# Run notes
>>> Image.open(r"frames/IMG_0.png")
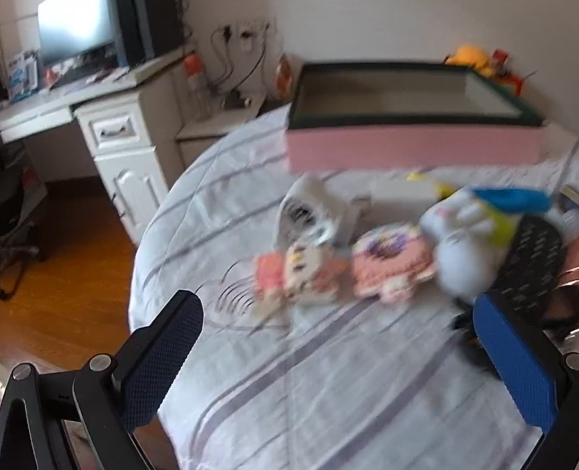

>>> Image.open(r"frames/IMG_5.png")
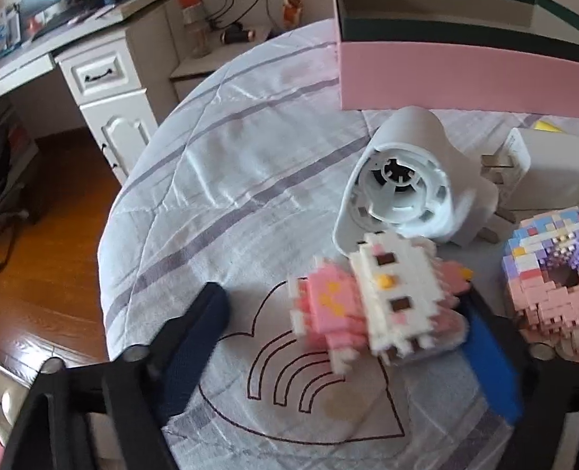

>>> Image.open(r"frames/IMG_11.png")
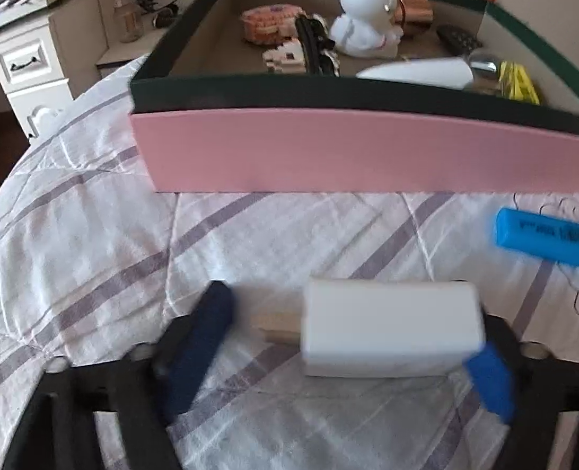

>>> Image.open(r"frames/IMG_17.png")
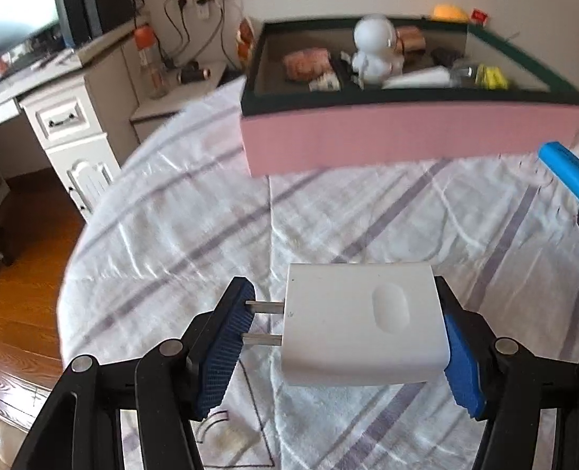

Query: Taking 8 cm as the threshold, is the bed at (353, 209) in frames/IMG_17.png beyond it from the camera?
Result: Yes
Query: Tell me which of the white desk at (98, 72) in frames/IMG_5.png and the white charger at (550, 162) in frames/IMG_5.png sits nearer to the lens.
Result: Looks like the white charger.
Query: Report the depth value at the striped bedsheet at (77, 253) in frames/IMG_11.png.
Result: About 12.2 cm.
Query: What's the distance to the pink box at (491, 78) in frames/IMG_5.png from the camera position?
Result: It's about 14.6 cm away.
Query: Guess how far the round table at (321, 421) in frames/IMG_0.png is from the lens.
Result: It's roughly 14.1 cm from the lens.
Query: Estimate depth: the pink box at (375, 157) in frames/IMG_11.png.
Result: It's about 12.9 cm away.
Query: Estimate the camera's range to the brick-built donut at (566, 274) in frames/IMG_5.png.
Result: Roughly 8.6 cm.
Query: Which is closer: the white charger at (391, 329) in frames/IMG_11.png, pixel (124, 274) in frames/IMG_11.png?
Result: The white charger at (391, 329) in frames/IMG_11.png, it seems.
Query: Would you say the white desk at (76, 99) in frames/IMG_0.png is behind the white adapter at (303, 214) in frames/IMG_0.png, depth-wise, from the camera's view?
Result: Yes
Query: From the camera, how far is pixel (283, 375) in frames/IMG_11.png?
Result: Depth: 10.2 cm.
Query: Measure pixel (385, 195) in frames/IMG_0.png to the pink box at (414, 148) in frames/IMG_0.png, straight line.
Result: Straight line: 9.0 cm.
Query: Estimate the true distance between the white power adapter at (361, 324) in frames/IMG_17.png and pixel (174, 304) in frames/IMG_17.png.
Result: My estimate is 10.3 cm.
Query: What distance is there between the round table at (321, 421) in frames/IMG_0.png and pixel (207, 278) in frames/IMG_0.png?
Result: 12.3 cm or so.
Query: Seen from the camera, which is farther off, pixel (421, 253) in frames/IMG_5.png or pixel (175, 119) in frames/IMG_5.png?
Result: Pixel (175, 119) in frames/IMG_5.png lies farther out.
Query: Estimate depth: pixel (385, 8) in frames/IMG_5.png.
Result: 29.4 cm.
